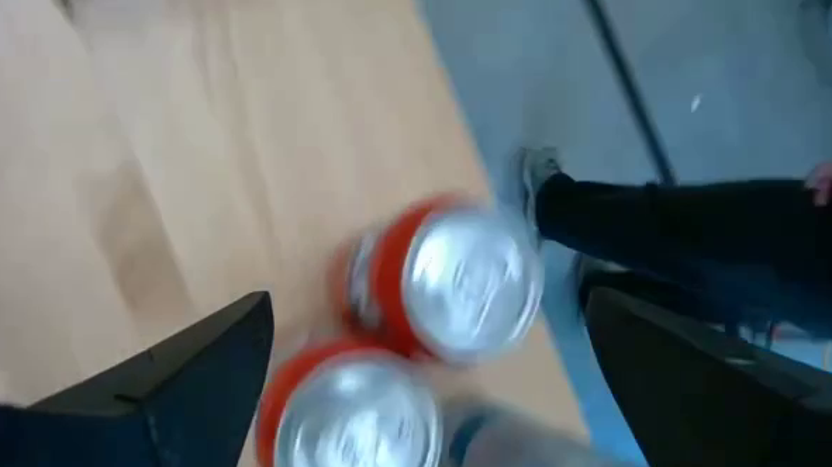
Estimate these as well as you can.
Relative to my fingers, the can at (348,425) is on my left.
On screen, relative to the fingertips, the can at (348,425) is lower.
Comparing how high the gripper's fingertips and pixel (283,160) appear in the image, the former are lower.
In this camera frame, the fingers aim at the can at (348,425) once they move down.
